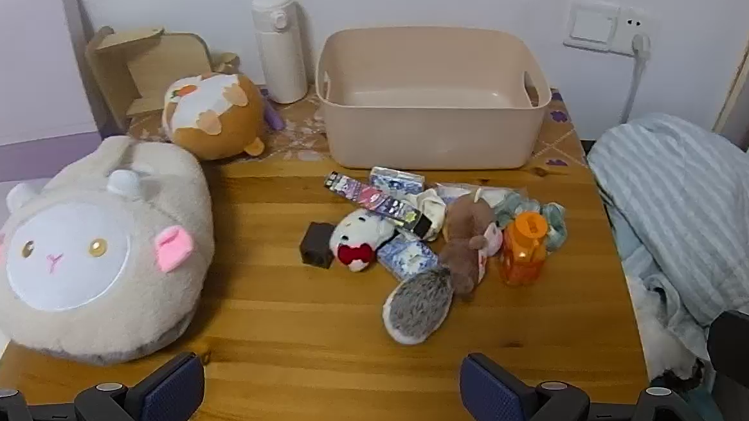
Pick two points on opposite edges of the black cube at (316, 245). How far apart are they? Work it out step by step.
Actual size ≈ 5.4 cm
Edge pixels: (315, 267), (318, 222)
Apparent size = √((318 - 315)² + (267 - 222)²) = 45 px
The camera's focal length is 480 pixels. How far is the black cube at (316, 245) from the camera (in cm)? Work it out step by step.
Depth = focal length · actual size / apparent size = 480 · 5.4 / 45 = 57.6 cm
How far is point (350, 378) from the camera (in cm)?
47.7
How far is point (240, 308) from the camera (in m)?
0.54
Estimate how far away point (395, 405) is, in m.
0.46
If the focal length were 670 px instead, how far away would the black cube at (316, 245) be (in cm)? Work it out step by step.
Depth = focal length · actual size / apparent size = 670 · 5.4 / 45 = 80.4 cm
